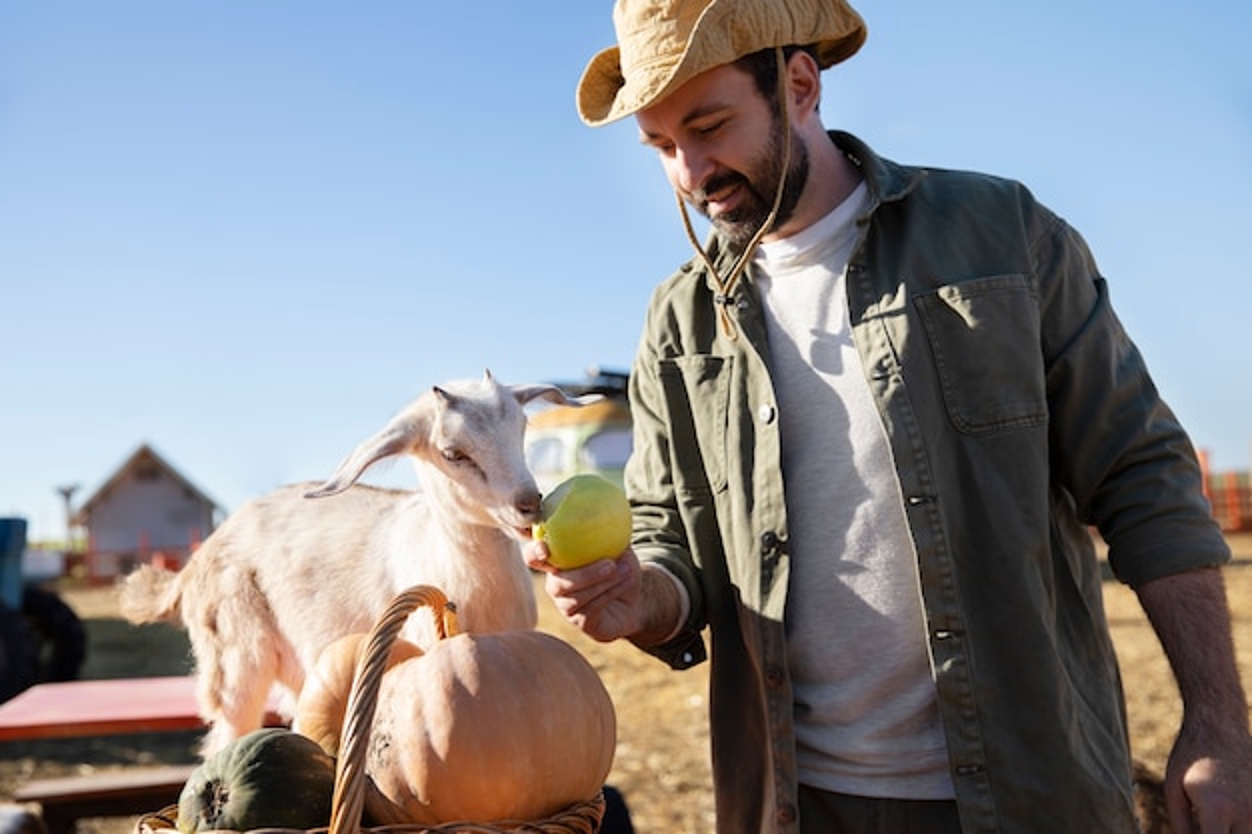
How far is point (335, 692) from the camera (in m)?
2.398
